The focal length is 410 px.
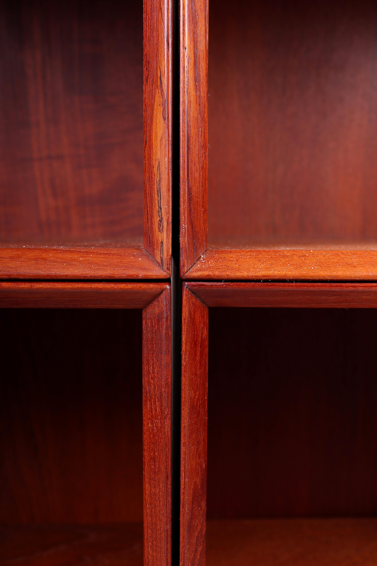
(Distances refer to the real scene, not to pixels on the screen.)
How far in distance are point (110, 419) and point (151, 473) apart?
0.36 meters

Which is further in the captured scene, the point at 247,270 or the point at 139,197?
the point at 139,197

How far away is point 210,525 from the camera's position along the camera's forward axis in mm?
678

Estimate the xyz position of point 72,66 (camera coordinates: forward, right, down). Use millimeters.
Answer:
(617, -175, -326)

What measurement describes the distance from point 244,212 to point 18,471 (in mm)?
563

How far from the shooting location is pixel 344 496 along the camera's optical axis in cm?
70

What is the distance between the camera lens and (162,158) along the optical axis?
1.06 feet

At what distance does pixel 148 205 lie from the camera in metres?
0.33

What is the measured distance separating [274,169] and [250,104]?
0.34 ft

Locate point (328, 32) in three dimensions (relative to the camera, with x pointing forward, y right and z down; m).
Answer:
(0.62, 0.21, -0.38)

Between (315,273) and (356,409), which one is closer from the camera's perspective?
(315,273)

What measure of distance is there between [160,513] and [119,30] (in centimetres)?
64

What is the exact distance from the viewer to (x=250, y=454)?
693mm

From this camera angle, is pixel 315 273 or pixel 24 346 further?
pixel 24 346

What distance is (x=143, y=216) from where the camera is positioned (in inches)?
16.1

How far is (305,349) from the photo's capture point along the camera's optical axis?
68cm

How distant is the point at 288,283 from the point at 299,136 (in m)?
0.38

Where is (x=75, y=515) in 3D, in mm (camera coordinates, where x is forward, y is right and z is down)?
(682, -188, 387)

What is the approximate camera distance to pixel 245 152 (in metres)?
0.63

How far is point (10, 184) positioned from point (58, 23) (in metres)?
0.25

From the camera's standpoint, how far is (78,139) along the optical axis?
625 millimetres
